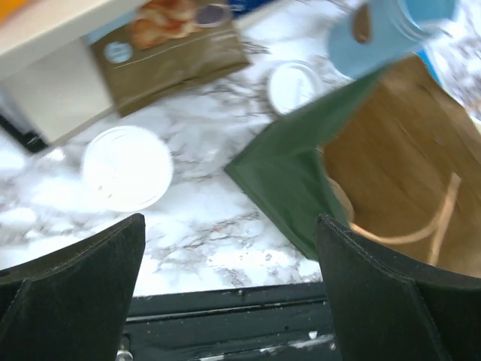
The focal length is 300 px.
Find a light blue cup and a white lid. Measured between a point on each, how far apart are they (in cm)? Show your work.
Light blue cup: pixel (403, 24), depth ~ 38.1 cm
White lid: pixel (128, 165), depth ~ 29.7 cm
Offset across the image ~ 37.8 cm
Depth offset = 38.1 - 29.7 = 8.4 cm
Straight-line distance = sqrt(offset across the image**2 + depth offset**2) = sqrt(37.8**2 + 8.4**2) = 38.7 cm
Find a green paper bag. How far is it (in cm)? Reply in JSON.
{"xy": [279, 171], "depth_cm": 28.4}
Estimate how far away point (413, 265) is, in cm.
8.2
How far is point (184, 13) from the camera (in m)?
0.374
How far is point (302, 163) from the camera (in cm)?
23.5
